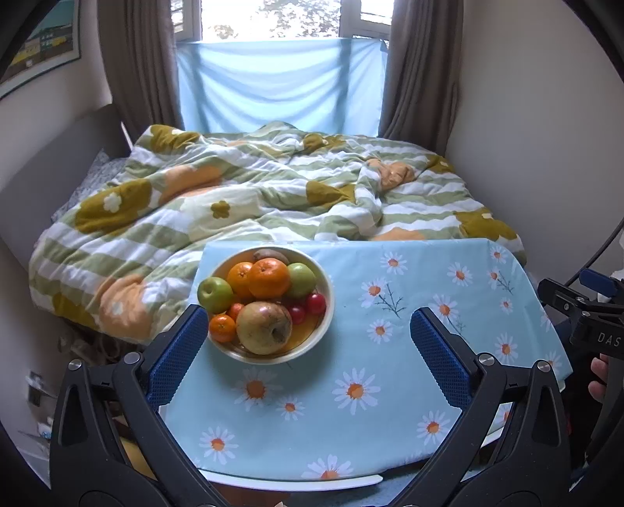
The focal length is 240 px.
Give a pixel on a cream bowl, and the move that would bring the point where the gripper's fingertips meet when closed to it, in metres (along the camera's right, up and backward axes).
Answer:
(327, 311), offset (0.024, -0.069, -0.199)

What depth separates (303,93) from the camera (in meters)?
1.31

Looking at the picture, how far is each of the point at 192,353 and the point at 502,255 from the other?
61.9 cm

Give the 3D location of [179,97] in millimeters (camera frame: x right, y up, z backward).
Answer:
(-787, 851, -1111)

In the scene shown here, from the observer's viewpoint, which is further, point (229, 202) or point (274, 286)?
point (229, 202)

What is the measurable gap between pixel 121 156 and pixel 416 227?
1653 millimetres

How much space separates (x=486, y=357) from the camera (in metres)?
0.06

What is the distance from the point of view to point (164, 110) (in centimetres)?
110.0

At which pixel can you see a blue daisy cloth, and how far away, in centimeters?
(390,374), 28.6 centimeters

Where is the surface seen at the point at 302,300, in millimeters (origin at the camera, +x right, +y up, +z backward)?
(-11, -89, -341)

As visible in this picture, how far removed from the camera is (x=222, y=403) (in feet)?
0.82

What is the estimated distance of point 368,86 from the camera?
1.29 meters

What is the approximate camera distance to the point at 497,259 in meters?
0.44

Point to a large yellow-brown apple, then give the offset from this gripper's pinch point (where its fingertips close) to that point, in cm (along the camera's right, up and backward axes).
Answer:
[265, 328], offset (-5.3, -6.9, -13.3)

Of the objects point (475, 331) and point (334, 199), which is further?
point (334, 199)

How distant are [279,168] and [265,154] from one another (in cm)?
11.9

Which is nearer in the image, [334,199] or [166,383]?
[166,383]

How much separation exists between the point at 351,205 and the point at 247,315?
54.5 centimetres

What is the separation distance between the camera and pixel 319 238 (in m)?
0.63

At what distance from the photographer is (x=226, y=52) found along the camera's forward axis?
1.05 metres
